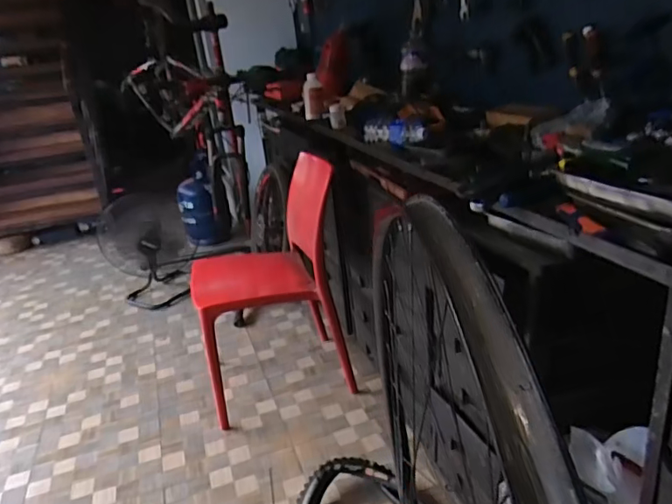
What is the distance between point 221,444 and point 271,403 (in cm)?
24.4

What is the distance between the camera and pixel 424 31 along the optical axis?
6.089 feet

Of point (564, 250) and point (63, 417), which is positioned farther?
point (63, 417)

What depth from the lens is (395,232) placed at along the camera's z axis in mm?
1491

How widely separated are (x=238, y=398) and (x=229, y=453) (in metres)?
0.278

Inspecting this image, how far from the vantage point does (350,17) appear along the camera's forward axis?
223.4 cm

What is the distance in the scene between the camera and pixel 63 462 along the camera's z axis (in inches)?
68.87

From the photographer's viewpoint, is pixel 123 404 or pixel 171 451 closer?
pixel 171 451

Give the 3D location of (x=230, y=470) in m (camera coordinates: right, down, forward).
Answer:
(-0.321, 0.665, 1.638)

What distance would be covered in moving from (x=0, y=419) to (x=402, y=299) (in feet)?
5.216

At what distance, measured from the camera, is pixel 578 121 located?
1.196 m

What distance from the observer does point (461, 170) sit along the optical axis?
1171 millimetres

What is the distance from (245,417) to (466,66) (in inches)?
53.84

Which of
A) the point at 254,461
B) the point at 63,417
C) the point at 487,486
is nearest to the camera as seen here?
the point at 487,486

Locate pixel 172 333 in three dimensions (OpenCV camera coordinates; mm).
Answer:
(-750, 376, 2470)

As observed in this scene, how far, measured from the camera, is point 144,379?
2.160m

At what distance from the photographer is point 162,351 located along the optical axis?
2.336 m

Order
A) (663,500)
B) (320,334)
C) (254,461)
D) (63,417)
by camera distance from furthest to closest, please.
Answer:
(320,334) > (63,417) > (254,461) > (663,500)

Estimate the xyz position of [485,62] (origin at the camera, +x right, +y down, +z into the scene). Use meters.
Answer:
(0.443, -0.562, 1.595)

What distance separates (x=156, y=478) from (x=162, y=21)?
181.5cm

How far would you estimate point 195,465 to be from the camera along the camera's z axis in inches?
65.99

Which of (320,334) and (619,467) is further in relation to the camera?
(320,334)

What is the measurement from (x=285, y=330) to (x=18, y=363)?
116.3 centimetres
